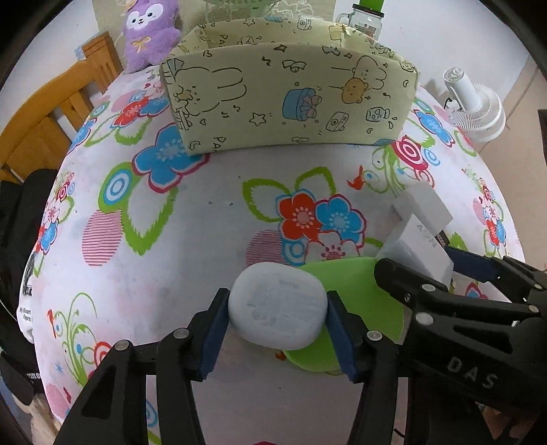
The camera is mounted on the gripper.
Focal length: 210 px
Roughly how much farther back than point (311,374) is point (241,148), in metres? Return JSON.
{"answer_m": 0.06}
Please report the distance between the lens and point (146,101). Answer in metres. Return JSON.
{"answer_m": 0.22}
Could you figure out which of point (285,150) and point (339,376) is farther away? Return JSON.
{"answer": "point (285,150)"}
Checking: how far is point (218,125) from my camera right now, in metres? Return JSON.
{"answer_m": 0.14}
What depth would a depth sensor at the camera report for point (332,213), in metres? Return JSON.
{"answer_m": 0.16}
